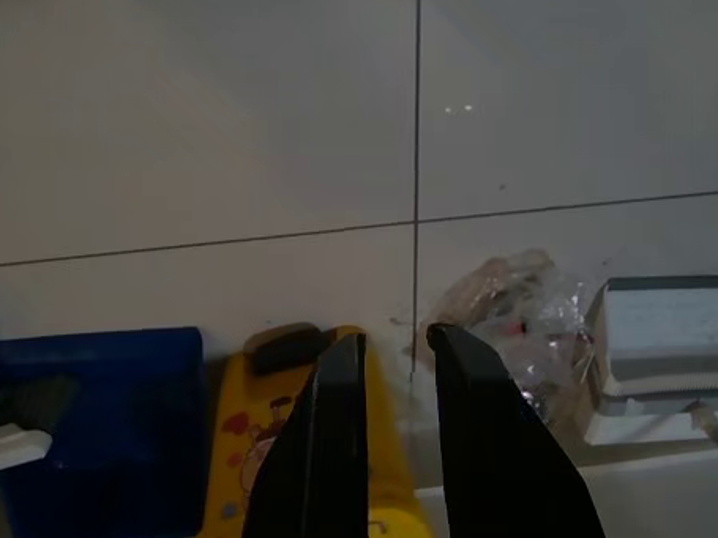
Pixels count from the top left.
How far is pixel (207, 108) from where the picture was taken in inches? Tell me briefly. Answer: Depth: 23.2 inches.
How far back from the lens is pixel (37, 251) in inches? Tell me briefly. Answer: The depth is 25.6 inches.
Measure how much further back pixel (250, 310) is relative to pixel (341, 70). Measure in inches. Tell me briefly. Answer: 5.6 inches.
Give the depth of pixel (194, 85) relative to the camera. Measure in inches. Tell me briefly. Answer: Roughly 22.7 inches from the viewpoint.
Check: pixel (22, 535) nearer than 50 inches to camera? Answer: Yep
